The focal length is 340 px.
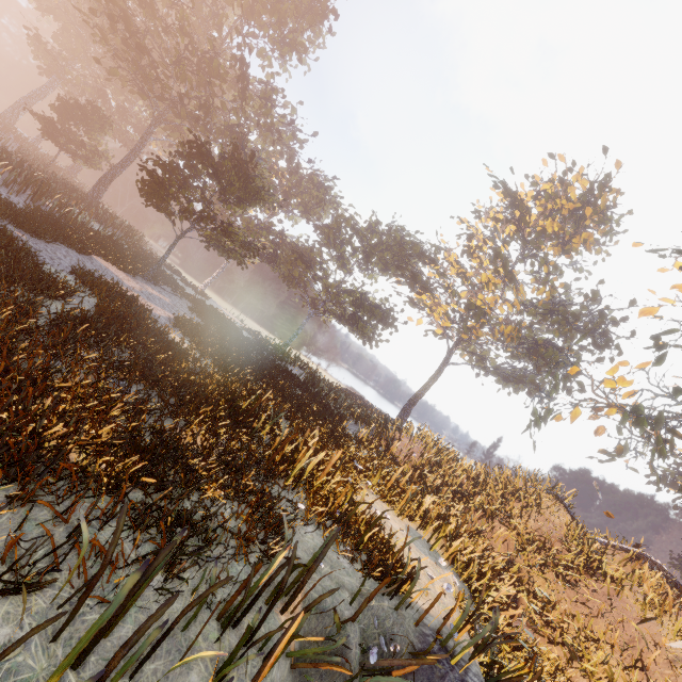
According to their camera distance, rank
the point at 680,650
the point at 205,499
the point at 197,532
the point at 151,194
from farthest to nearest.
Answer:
the point at 151,194, the point at 680,650, the point at 205,499, the point at 197,532

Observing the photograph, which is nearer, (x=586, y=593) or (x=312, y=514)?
(x=312, y=514)

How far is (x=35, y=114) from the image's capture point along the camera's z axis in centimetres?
2920

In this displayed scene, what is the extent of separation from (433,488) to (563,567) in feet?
19.2

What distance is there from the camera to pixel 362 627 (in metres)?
5.71

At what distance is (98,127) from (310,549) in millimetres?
39405

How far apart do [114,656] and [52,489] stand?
2.37 m

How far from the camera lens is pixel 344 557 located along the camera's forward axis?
259 inches

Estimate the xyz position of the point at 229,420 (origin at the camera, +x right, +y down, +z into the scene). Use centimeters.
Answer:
(-259, 185, 794)

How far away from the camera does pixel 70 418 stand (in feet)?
15.0

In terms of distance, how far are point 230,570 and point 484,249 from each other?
39.8 meters

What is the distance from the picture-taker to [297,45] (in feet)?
94.9

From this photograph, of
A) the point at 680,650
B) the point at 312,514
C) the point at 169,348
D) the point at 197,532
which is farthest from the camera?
the point at 680,650

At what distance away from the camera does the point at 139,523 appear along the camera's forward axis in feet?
12.6

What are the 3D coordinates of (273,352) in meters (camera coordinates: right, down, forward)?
(-5.08, 0.84, 25.61)

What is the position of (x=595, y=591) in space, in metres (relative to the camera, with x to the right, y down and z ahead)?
(10.26, 10.13, 13.77)

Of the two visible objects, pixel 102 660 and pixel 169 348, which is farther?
pixel 169 348

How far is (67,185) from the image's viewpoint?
2625 cm

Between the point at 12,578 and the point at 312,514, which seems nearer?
the point at 12,578

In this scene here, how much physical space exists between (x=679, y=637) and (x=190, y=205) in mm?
25747

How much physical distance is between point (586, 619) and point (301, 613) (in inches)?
631

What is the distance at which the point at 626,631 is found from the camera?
1238 centimetres

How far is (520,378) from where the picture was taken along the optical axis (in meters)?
36.0
